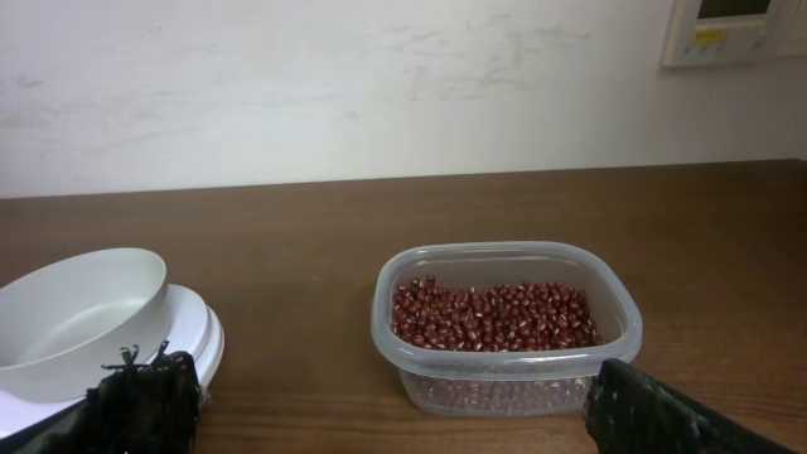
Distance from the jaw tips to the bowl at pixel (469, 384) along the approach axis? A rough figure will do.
109 mm
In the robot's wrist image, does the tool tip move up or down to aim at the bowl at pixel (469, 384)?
Down
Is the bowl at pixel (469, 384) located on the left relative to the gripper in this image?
No
